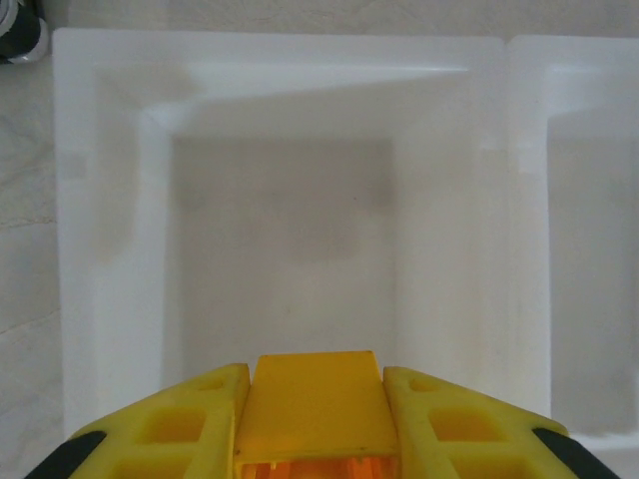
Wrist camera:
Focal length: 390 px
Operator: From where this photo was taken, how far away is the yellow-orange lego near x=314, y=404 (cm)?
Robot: 7.1 centimetres
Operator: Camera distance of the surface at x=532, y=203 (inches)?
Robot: 4.1 inches
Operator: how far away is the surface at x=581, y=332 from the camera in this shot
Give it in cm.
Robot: 18.9 centimetres
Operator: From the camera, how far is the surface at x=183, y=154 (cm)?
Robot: 17.4 centimetres
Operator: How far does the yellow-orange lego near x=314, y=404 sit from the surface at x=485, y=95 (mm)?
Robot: 89 millimetres
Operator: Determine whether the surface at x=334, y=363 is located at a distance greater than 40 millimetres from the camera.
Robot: yes
